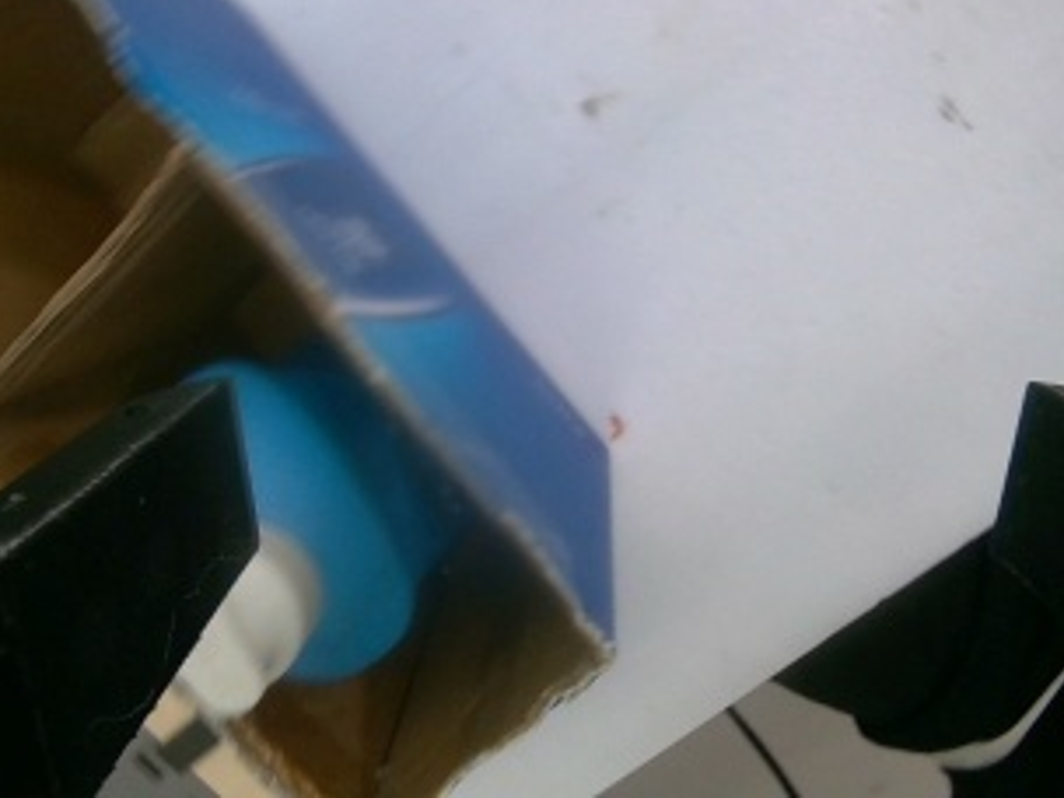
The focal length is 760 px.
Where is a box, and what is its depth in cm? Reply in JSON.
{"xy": [99, 211], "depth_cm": 30.9}
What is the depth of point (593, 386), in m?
0.335
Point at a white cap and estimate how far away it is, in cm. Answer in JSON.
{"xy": [264, 617], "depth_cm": 14.8}
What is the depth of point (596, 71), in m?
0.307
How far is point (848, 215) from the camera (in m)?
0.315
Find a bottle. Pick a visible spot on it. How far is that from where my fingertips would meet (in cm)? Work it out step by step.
Where the fingertips would meet: pixel (614, 392), depth: about 11.2 cm
Bottle: pixel (351, 505), depth: about 17.5 cm
Forward = object depth - fingertip depth = 17.5 - 11.2 = 6.3 cm
Right of the fingertips: about -5.5 cm
Down from the fingertips: about 2.7 cm
Total distance = sqrt(forward^2 + right^2 + down^2) = sqrt(6.3^2 + (-5.5)^2 + 2.7^2) = 8.8 cm
